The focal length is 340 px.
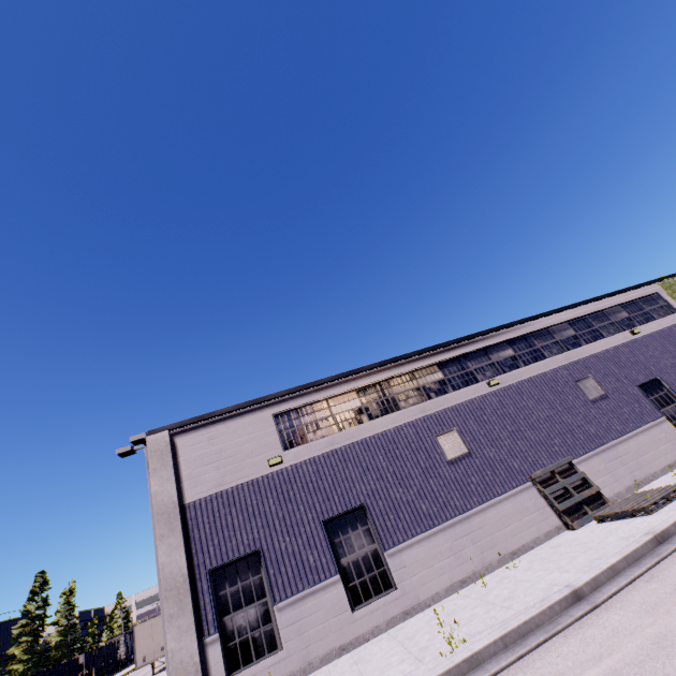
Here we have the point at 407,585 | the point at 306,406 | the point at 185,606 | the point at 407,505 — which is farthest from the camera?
the point at 306,406

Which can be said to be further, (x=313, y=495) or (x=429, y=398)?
(x=429, y=398)

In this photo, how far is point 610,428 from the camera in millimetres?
13942

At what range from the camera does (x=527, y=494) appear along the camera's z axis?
1208cm

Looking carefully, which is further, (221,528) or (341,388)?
(341,388)

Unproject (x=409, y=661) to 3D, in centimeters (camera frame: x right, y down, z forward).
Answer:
(142, 650, 679)

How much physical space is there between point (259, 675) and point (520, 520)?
9033 millimetres

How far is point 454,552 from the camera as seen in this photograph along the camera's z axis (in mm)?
10803

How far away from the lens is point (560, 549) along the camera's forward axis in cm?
963

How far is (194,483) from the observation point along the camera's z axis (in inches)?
438

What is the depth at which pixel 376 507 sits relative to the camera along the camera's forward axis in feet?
37.1

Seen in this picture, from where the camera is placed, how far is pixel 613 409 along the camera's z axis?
47.5 feet

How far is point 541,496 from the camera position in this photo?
1209cm

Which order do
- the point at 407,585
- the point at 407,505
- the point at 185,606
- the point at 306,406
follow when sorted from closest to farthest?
the point at 185,606, the point at 407,585, the point at 407,505, the point at 306,406

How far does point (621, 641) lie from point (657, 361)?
53.2 feet

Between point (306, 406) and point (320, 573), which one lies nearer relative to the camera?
point (320, 573)

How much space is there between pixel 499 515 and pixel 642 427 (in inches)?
311

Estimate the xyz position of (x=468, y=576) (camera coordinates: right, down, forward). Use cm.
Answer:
(400, 739, 1046)

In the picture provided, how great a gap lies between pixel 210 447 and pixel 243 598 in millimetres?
4499

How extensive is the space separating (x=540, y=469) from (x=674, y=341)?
11.4 meters

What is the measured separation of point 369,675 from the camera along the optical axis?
700 centimetres

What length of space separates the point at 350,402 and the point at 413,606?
658cm

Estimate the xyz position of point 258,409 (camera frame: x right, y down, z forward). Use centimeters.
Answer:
(-298, 272, 1277)
